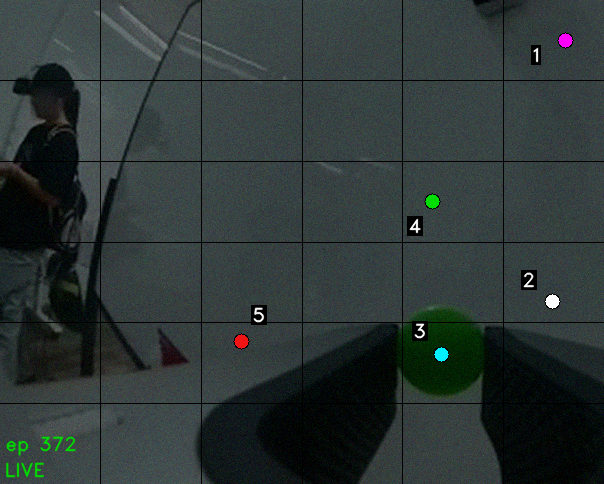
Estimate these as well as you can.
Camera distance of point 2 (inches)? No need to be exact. 8
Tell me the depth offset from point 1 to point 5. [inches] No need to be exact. 11
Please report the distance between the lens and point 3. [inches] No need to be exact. 4
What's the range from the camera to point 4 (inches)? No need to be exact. 11
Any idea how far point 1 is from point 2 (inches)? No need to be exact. 9
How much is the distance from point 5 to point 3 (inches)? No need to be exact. 16
